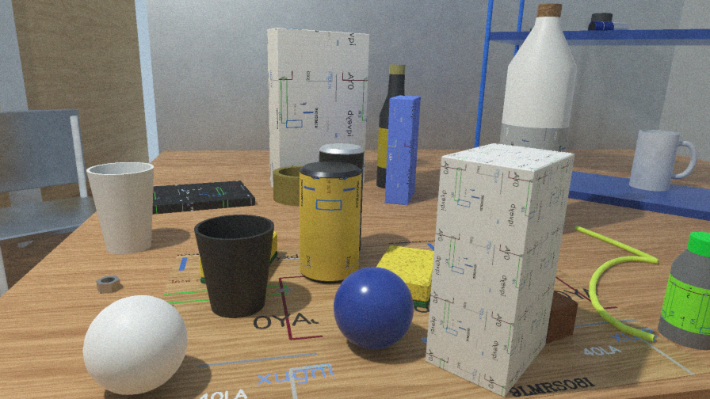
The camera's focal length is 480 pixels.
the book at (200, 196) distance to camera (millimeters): 779
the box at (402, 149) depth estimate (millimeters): 789
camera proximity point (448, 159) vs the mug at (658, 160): point (448, 159)
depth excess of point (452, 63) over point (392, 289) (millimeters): 947
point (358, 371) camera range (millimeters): 366
